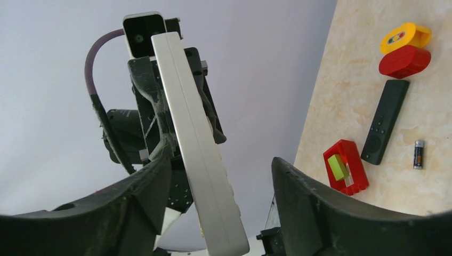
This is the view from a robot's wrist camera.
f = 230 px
### how long the black remote at pixel (x=396, y=86) is, in meters? Number only.
0.149

### How far off is the dark battery at pixel (x=418, y=162) from whoever took this picture, in meters? Number only.
0.333

### The black remote at pixel (x=396, y=86) — depth, in meters? Number only.
0.386

